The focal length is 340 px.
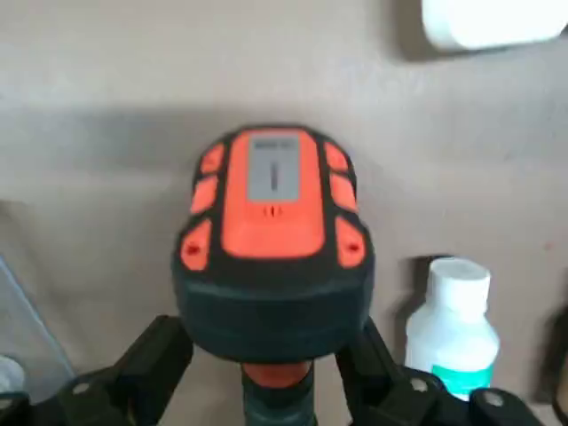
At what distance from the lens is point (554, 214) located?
7.45 inches

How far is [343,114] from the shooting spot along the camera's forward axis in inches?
6.74

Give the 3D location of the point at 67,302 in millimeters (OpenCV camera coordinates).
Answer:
(-129, 50, 200)

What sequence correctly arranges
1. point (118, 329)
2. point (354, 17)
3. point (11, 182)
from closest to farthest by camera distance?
1. point (354, 17)
2. point (11, 182)
3. point (118, 329)

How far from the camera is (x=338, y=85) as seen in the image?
6.57 inches

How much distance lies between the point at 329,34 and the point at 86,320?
0.209m

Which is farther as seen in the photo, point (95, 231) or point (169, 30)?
point (95, 231)

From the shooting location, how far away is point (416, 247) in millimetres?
194

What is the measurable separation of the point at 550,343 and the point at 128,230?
266 mm

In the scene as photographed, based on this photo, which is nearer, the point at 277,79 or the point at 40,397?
the point at 277,79

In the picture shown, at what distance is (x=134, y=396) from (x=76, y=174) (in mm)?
127

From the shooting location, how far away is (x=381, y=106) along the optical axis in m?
0.170

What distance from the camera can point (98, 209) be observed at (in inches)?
7.23

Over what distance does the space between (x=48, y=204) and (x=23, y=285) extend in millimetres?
54

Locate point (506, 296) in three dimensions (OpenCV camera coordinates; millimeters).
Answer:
(132, 48, 205)

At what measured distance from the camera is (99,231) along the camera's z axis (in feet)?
0.614

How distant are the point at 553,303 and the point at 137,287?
24.9 cm

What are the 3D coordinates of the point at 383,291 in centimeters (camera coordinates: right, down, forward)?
(5.7, 4.4, 20.2)

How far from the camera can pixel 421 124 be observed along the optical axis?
17.3 cm

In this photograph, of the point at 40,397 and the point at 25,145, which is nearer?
the point at 25,145

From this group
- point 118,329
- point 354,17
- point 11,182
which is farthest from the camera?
point 118,329

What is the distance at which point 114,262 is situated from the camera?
7.60 inches

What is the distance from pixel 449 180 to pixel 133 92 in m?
0.167
